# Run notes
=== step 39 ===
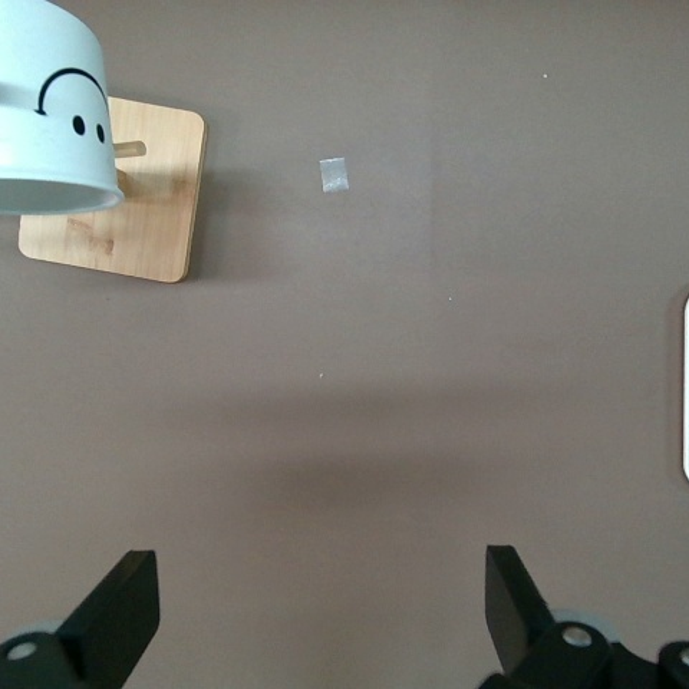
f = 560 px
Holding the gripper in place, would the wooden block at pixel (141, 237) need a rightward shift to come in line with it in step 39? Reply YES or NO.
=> YES.
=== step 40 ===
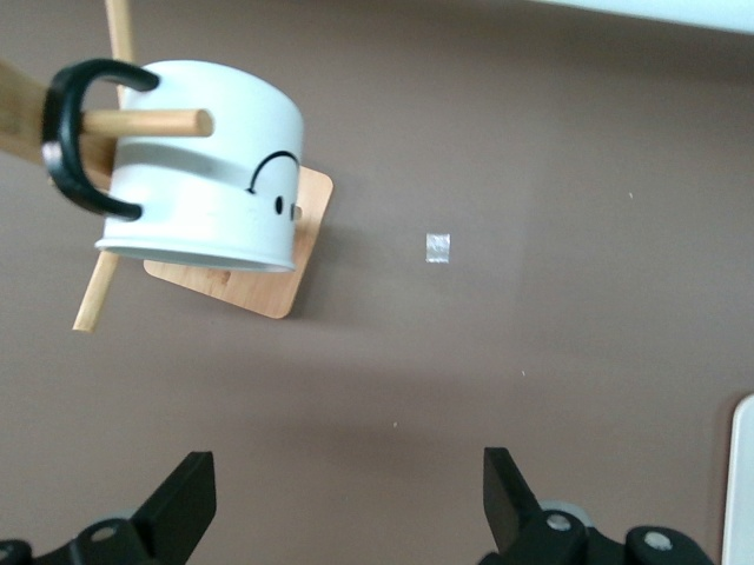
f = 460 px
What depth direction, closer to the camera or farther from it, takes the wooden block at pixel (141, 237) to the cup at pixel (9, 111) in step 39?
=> Closer.
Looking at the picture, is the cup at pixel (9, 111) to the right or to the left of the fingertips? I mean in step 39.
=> Left.
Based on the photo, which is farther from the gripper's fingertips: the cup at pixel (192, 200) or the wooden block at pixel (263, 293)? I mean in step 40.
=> The wooden block.
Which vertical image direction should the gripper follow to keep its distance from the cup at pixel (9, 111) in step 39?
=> Down.
